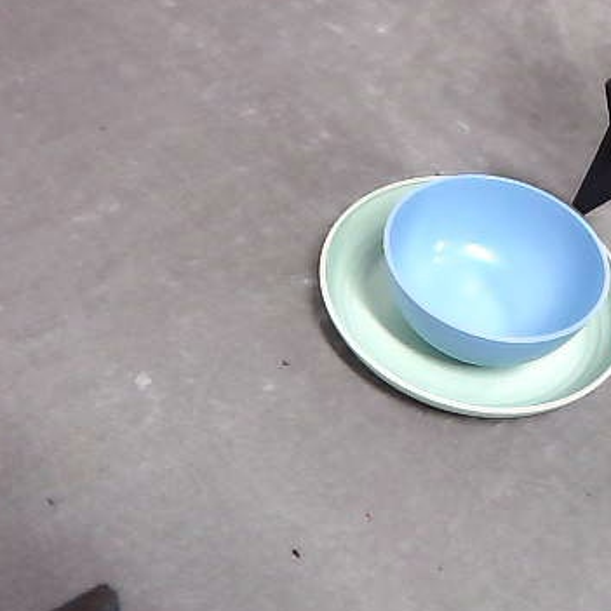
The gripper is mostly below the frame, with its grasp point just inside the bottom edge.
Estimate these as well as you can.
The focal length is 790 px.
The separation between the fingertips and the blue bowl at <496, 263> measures 42.8 centimetres.
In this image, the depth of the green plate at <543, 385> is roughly 48.5 centimetres.
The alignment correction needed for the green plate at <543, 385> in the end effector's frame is 7.8 centimetres to the right and 8.3 centimetres down.
